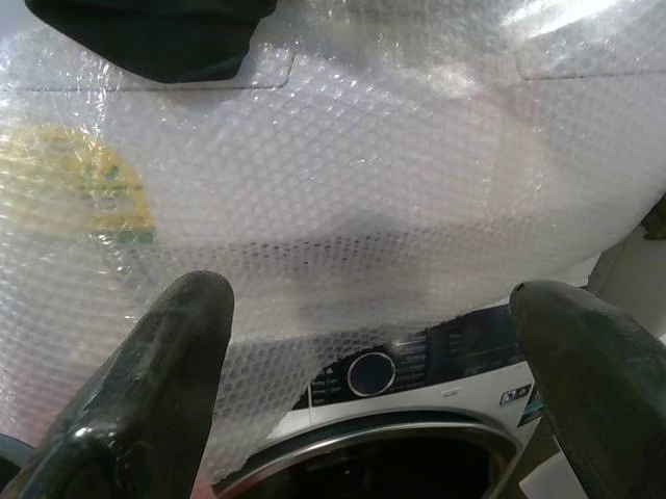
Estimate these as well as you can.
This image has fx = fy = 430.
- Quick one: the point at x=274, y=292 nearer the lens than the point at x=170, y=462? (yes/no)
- No
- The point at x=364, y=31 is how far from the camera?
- 21.7 centimetres
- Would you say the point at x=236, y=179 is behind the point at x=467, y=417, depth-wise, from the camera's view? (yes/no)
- No
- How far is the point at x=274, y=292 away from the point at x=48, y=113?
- 16.8 centimetres
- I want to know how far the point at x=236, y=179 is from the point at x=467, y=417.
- 39.3 centimetres
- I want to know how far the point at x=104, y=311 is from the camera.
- 24.8 centimetres
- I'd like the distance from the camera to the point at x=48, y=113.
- 19.6 centimetres
